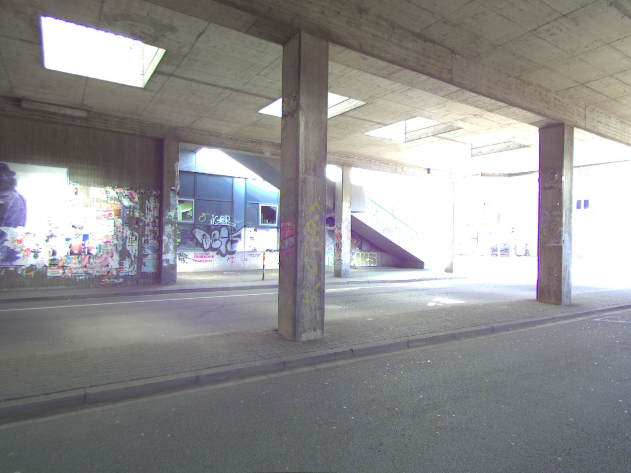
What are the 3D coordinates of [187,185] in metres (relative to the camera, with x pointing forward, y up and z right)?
(16.01, 2.05, -5.39)

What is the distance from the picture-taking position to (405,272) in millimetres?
17467

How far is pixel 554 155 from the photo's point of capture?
30.5 ft

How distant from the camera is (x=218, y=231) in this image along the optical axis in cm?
1687

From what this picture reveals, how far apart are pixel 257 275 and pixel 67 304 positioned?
7.10 meters

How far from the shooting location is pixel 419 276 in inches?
674

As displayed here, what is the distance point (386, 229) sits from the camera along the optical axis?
65.4 feet

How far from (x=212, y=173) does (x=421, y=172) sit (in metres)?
9.72

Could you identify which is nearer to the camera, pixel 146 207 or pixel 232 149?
pixel 146 207

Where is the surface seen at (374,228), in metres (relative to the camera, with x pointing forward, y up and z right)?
(19.57, 0.39, 2.90)

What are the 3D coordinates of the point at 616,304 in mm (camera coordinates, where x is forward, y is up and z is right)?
(9563, -1543, 7108)

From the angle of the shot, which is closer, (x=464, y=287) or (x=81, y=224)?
(x=81, y=224)

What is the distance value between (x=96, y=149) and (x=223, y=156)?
628 centimetres

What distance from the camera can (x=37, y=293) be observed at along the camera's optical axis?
365 inches

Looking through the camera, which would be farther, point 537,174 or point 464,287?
point 464,287

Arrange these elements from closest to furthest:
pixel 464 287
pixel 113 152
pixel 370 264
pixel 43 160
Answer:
pixel 43 160, pixel 113 152, pixel 464 287, pixel 370 264

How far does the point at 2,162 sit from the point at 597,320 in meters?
14.2

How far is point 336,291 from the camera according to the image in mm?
11126

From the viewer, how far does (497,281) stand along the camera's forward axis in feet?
49.6

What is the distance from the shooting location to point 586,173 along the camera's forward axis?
4421cm

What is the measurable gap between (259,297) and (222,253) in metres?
7.52

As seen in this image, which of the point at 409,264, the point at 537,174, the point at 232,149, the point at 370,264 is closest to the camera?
the point at 537,174

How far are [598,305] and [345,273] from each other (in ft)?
28.5
